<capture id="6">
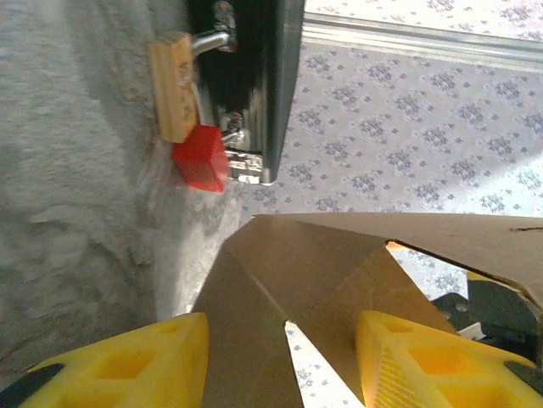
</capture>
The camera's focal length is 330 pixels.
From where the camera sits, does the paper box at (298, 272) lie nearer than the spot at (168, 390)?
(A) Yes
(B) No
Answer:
(B)
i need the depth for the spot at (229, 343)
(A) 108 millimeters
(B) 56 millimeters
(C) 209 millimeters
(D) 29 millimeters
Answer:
(A)
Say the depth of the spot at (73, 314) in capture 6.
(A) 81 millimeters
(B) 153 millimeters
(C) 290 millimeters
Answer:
(B)
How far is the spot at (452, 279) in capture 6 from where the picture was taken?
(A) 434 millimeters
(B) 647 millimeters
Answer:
(B)
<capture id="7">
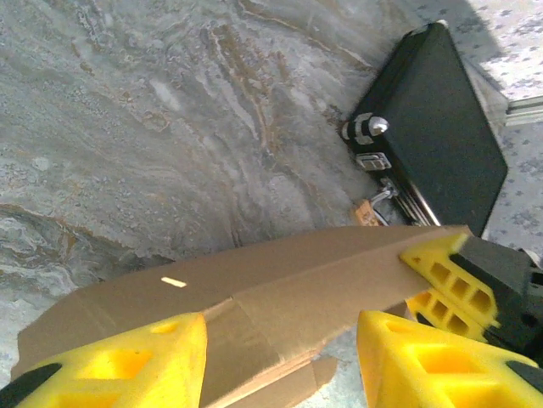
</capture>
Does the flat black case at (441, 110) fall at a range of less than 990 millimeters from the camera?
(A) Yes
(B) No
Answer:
(A)
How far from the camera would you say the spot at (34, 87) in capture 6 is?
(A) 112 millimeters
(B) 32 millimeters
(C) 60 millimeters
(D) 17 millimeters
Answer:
(A)
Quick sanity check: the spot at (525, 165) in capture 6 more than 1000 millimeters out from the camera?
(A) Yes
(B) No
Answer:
(B)
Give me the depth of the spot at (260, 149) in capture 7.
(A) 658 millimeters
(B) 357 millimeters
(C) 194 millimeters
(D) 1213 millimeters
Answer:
(B)
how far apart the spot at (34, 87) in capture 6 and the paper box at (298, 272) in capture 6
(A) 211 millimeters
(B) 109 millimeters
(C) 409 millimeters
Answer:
(B)
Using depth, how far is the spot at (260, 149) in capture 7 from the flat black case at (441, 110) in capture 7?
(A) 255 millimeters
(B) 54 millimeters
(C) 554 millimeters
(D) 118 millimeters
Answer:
(A)
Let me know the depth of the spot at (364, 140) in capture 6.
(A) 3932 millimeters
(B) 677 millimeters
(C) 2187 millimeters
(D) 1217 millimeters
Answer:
(B)
